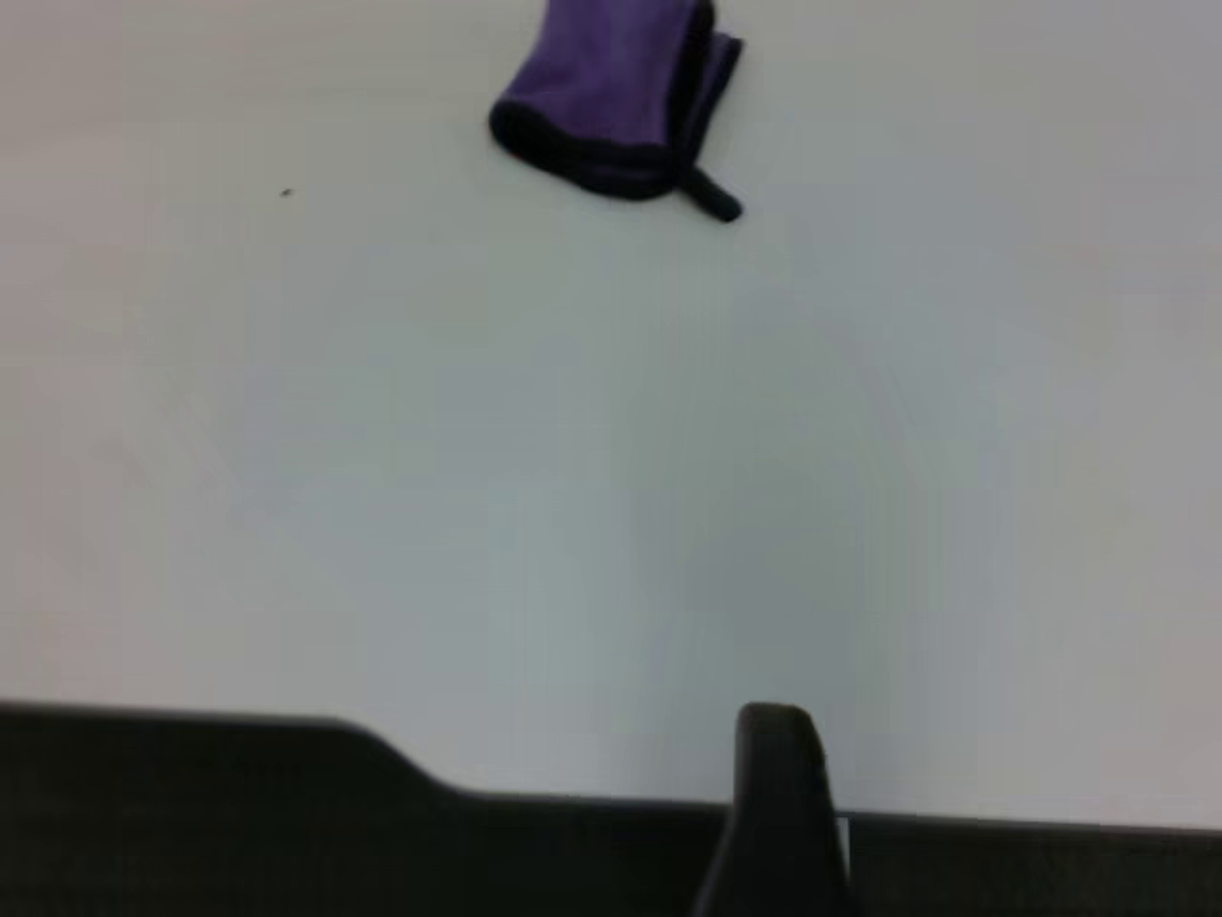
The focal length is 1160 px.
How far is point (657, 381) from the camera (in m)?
0.527
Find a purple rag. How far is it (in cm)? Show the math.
Location: (608, 98)
Edges: (491, 111), (715, 111)
Apparent span = 715 - 491 = 224 px
Physical span ≈ 11.0 cm
Distance = focal length · physical span / apparent span = 1160 · 11.0 / 224 = 57.0 cm
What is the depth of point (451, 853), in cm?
43.9
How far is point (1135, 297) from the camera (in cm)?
54.9
